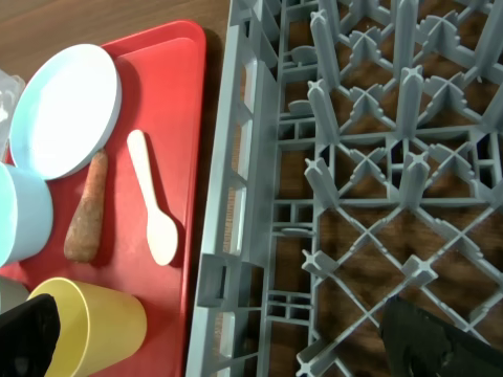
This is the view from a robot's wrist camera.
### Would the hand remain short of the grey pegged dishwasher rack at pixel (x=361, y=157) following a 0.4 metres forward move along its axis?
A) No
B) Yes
A) No

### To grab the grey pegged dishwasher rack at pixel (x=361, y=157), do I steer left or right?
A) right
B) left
A) right

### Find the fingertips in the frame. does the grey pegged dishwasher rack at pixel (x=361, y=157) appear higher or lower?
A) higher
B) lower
A) higher

